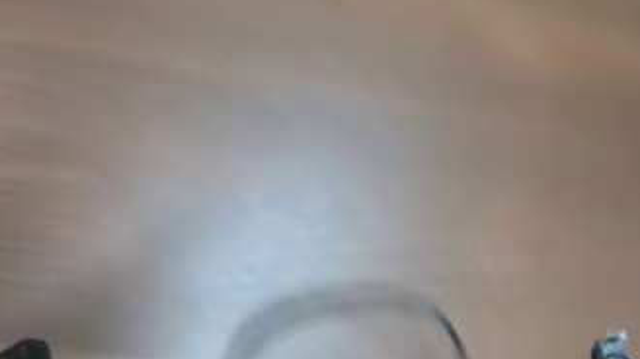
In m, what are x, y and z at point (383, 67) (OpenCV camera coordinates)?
(0.055, -0.097, 0.545)

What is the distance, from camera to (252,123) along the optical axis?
0.50m

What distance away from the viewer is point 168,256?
45.9cm

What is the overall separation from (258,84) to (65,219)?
17.6 cm

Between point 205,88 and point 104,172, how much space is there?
0.10 m

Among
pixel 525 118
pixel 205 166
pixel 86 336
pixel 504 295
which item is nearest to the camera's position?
pixel 86 336

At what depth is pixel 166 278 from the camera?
456mm

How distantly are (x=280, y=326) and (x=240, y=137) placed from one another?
14.6 cm

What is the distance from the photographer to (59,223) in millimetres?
442

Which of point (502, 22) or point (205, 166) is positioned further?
point (502, 22)

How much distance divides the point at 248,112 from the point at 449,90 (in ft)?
0.60

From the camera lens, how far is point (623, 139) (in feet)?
2.00

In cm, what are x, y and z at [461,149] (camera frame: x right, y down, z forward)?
(12.4, -2.7, 55.2)

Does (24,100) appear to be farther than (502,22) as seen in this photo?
No

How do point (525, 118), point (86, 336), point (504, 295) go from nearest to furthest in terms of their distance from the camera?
point (86, 336), point (504, 295), point (525, 118)

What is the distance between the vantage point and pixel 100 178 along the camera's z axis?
1.495 ft

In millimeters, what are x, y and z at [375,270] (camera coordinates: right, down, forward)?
(44, 72, 505)

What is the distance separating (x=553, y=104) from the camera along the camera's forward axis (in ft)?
1.95

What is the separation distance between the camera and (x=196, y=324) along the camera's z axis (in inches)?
17.93

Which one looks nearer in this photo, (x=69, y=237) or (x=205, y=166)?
(x=69, y=237)

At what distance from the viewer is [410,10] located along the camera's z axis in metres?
0.57

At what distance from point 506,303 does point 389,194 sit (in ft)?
0.45

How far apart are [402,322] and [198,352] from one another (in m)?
0.16
